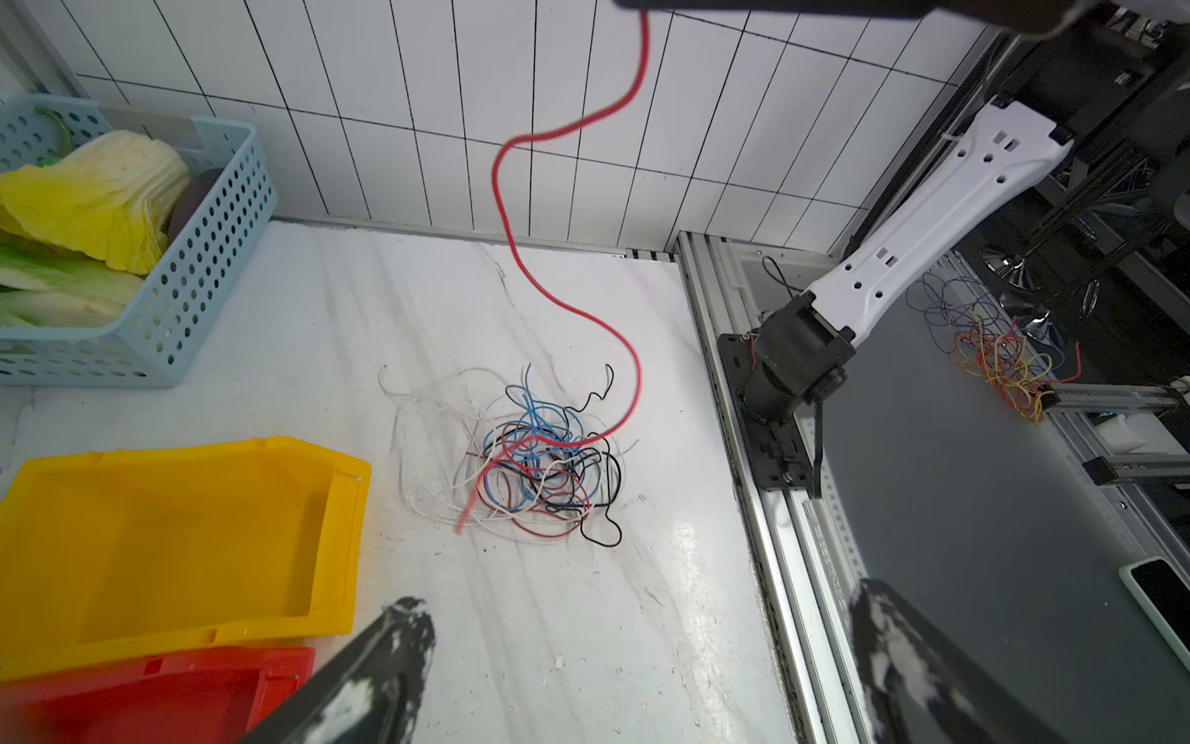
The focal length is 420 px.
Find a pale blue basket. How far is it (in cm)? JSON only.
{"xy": [138, 352], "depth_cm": 32.6}
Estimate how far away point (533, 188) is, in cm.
57.2
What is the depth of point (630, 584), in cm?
36.5
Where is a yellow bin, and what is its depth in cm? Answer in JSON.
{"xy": [163, 551], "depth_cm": 30.2}
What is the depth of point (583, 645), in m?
0.332
